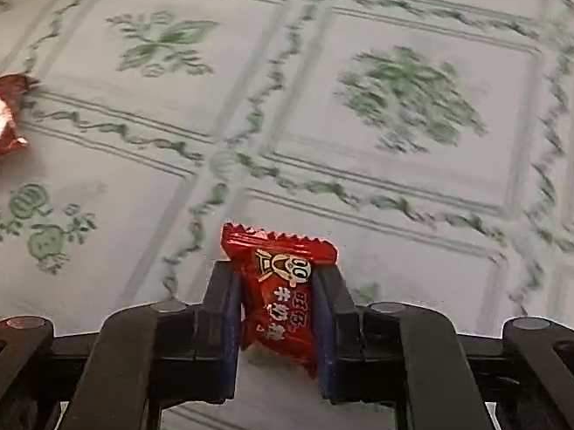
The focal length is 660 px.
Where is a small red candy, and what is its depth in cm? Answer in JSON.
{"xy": [278, 290], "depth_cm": 13.5}
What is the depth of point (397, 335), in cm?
9.2
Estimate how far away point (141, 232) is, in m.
0.200
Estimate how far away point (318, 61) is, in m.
0.240
